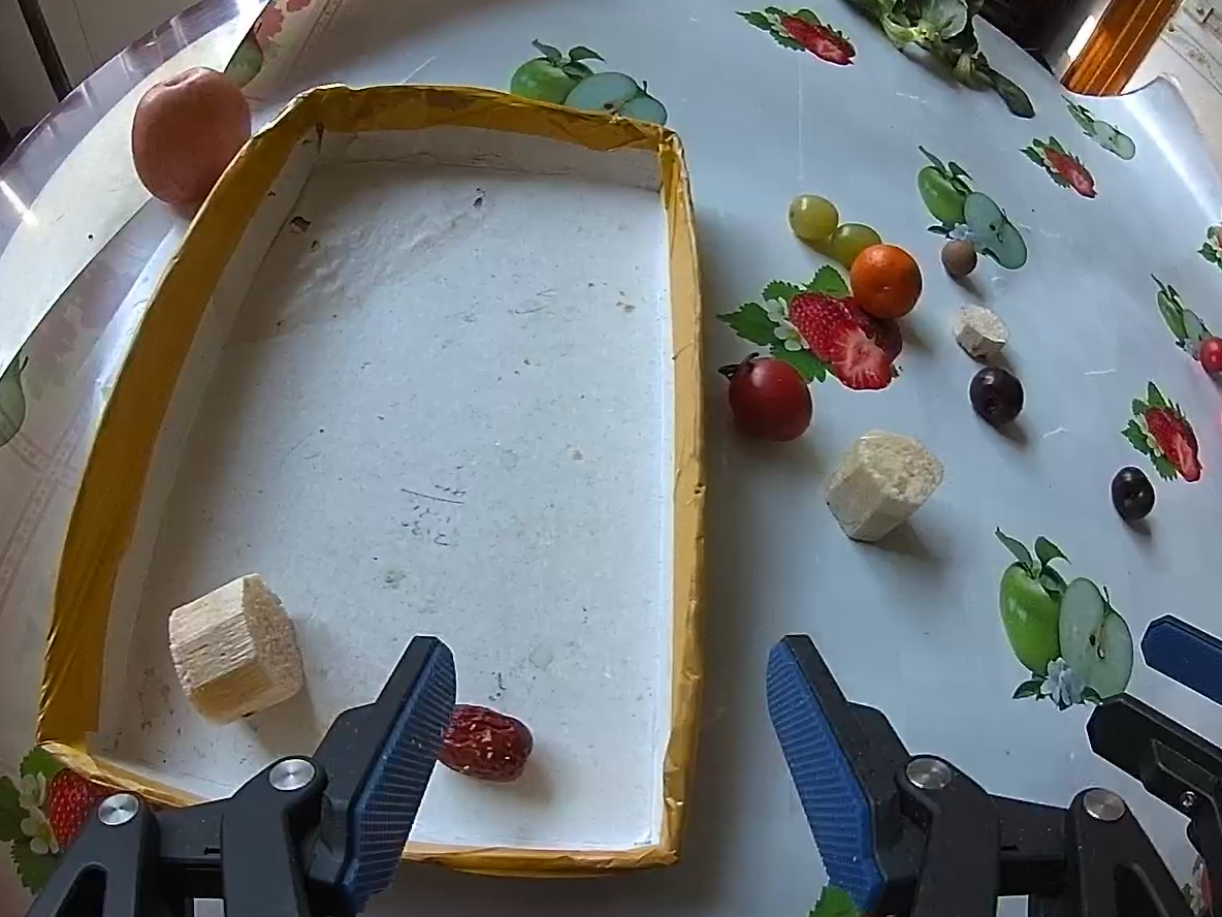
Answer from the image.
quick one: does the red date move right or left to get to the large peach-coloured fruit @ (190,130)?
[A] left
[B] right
A
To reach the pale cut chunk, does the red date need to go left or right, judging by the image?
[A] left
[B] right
A
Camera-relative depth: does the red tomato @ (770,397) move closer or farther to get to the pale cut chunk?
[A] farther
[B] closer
B
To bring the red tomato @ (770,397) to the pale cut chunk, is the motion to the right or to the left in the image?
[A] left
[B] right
A
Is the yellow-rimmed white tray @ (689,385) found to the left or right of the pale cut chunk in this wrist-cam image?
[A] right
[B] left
A
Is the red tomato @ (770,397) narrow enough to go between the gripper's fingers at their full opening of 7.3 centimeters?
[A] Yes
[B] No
A
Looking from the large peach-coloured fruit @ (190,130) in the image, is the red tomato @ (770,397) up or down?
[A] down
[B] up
A
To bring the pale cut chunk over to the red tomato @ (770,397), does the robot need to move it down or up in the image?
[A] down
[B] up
B
